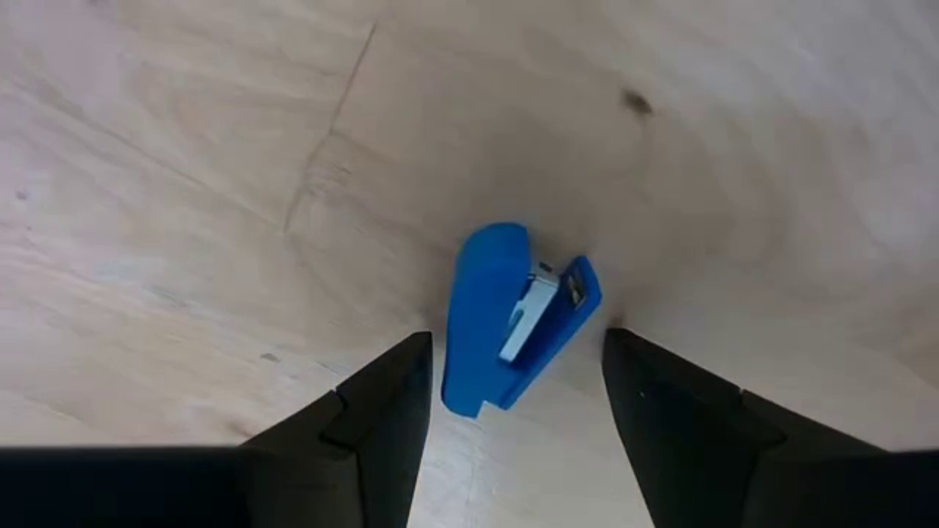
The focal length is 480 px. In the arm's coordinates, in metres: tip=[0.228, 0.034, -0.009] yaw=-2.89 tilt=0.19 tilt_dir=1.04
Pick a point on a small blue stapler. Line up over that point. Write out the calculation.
Small blue stapler: at (511, 317)
Going straight down, the gripper lands at: (517, 347)
Offset right in the picture ≈ -0.002 m
Offset up in the picture ≈ 0.018 m
Picture right, in the arm's axes = (cos(yaw), sin(yaw)) = (cos(-2.89), sin(-2.89)) = (-0.969, -0.249)
Picture up, in the arm's axes = (-sin(yaw), cos(yaw)) = (0.249, -0.969)
Move = offset right × picture right + offset up × picture up = -0.002 × (-0.969, -0.249) + 0.018 × (0.249, -0.969) = (0.006, -0.017) m
Goal = tip + move = (0.228, 0.034) + (0.006, -0.017) = (0.234, 0.017) m
Length of the move = √(0.006² + (-0.017)²) = 0.018 m
Lined up already (within 0.02 m)? 0.018 < 0.02, so yes
